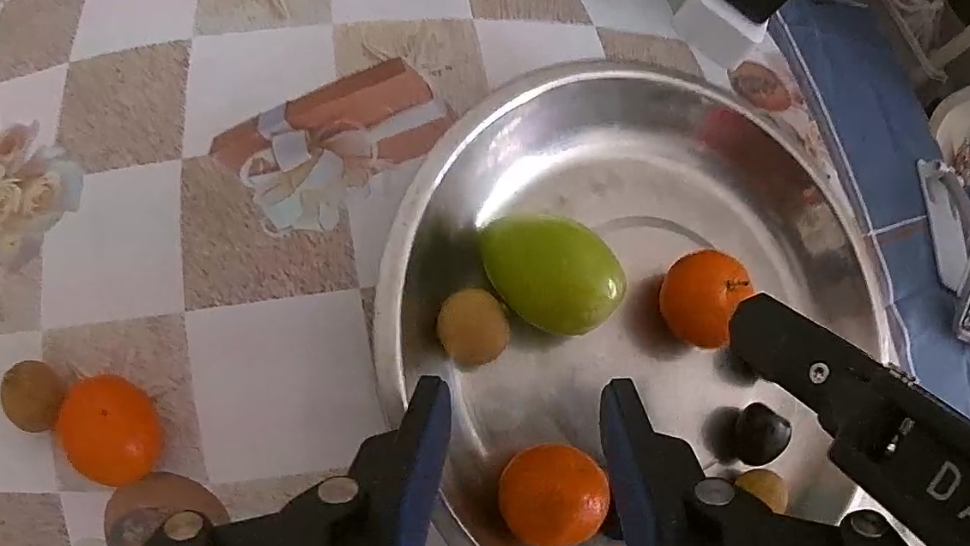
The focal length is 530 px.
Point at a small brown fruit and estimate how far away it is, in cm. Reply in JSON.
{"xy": [473, 327], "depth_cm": 17.0}
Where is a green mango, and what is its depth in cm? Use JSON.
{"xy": [552, 276], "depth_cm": 17.3}
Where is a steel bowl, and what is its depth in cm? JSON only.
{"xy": [623, 95], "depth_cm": 21.8}
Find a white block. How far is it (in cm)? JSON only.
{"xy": [717, 29], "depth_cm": 27.0}
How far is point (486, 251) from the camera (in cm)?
18.5
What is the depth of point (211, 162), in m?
0.178
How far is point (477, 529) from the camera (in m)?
0.144
